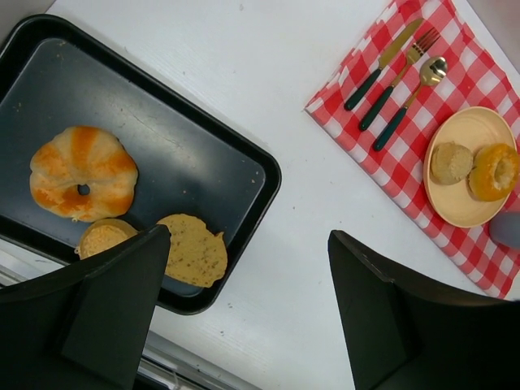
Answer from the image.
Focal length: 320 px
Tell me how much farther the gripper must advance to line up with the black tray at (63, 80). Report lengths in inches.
9.8 in.
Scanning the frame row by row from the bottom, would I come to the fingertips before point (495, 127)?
Yes.
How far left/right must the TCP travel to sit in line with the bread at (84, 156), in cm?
Left by 17.9 cm.
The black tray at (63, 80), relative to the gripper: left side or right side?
Left.
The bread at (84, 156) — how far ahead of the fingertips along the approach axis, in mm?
159 mm.
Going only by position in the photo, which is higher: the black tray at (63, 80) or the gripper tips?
The black tray at (63, 80).
